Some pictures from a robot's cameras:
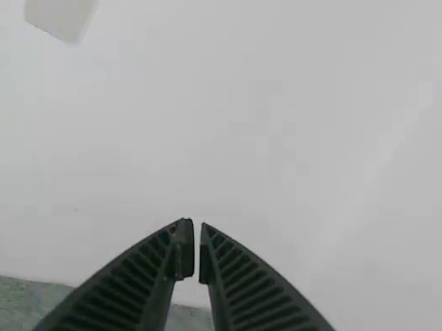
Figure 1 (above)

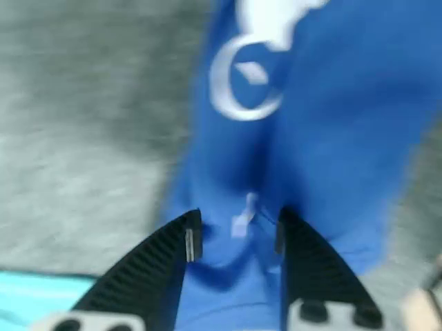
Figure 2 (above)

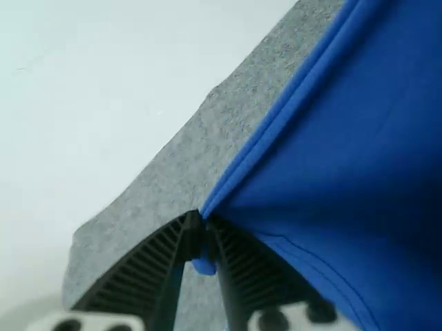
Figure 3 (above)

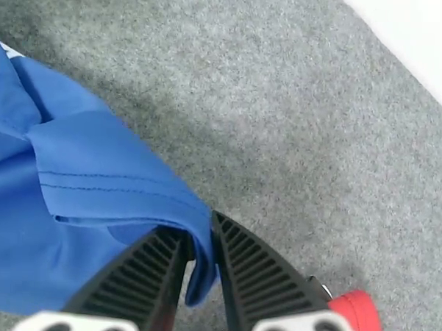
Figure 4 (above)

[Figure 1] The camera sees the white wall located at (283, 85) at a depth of 51.7 cm.
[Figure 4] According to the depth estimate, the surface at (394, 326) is 36.2 cm from the camera.
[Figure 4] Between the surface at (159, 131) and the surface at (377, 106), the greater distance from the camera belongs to the surface at (377, 106).
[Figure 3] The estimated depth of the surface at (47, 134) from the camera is 33.2 cm.
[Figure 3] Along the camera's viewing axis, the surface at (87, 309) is 7.9 cm out.
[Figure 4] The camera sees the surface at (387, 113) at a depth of 35.7 cm.
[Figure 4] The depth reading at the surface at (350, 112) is 34.0 cm.
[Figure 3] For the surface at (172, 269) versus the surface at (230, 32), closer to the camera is the surface at (172, 269).
